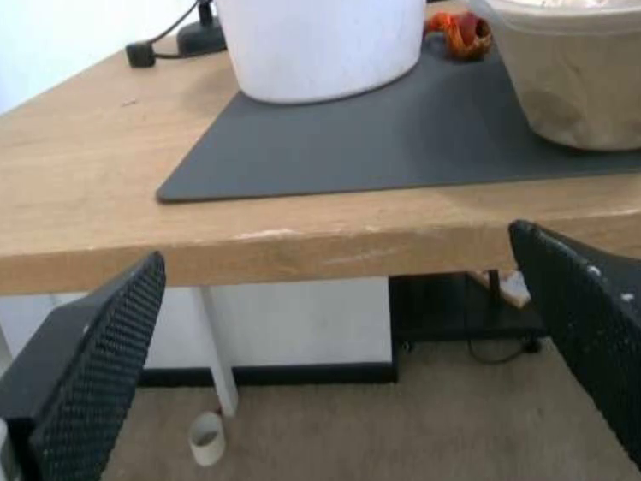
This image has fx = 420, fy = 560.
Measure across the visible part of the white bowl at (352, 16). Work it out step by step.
Real size ≈ 17.7 cm
Opposite edges: (226, 39), (425, 3)
Size in the image = √((425 - 226)² + (39 - 3)²) = 202 px
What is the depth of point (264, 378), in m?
1.153
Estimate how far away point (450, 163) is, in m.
0.240
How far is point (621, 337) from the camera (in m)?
0.077
